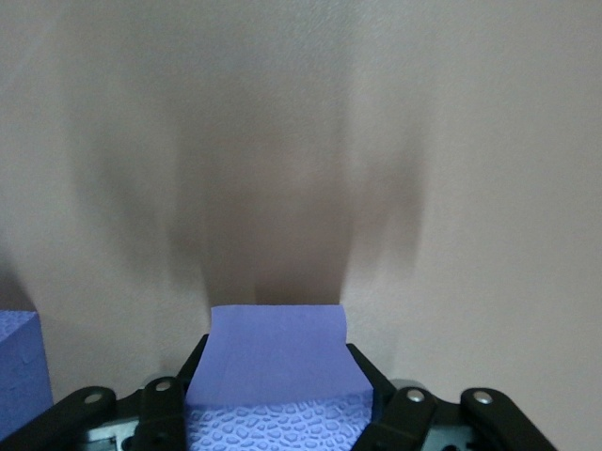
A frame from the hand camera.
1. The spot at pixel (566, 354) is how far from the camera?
Approximately 193 millimeters
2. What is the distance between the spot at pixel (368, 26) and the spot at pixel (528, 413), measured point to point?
Approximately 220 millimeters
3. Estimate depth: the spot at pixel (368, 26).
Approximately 139 millimeters
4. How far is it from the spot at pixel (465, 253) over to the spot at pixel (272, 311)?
Approximately 94 millimeters
